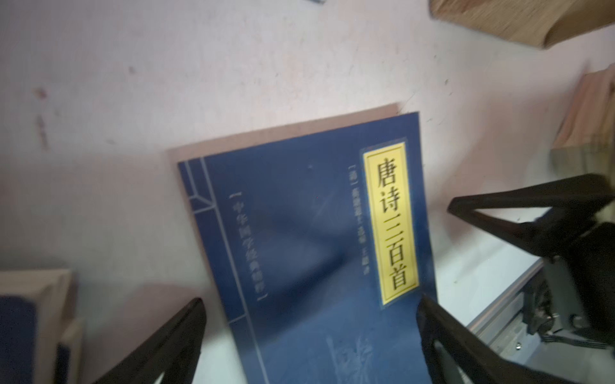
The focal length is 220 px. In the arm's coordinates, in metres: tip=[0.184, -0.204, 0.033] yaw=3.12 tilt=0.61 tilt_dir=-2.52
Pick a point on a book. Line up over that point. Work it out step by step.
Book: at (316, 249)
Spot straight below the gripper: (287, 284)
Offset right in the picture ≈ 0.018 m
Offset up in the picture ≈ 0.015 m
Picture right, in the arm's axes = (cos(yaw), sin(yaw)) = (cos(3.12), sin(3.12)) = (-1.000, 0.022)
Picture up, in the arm's axes = (-sin(yaw), cos(yaw)) = (-0.022, -1.000)
Move = offset right * picture right + offset up * picture up = 0.018 * (-1.000, 0.022) + 0.015 * (-0.022, -1.000) = (-0.018, -0.015) m
Goal = tip + move = (0.184, -0.204) + (-0.018, -0.015) = (0.166, -0.219) m
Length of the move = sqrt((-0.018)^2 + (-0.015)^2) = 0.023 m
Already lined up (within 0.02 m)? 0.023 >= 0.02, so no
